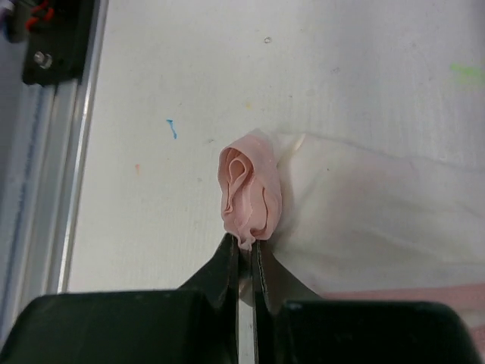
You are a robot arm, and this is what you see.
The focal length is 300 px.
I'm curious how wide the small pink roll is. No need to be exact. 3 cm
Please give distance of the underwear at column 364, row 204 from the small pink roll at column 251, row 193. No need to be exact. 5 cm
Give the true size of the small pink roll along its longest axis. No need to be exact. 5 cm
